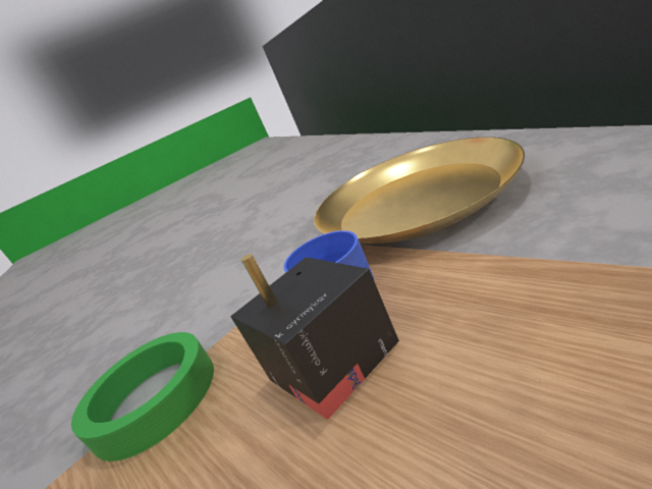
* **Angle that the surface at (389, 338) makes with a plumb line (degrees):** 0
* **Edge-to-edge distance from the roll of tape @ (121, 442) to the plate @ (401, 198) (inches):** 5.8
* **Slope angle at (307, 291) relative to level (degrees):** 0
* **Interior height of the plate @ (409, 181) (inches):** 0.8
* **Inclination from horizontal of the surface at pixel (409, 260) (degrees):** 0
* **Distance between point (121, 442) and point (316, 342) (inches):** 6.0
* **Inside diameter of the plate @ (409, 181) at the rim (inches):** 8.5
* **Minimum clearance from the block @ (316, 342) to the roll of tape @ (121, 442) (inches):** 2.1
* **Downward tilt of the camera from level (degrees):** 23
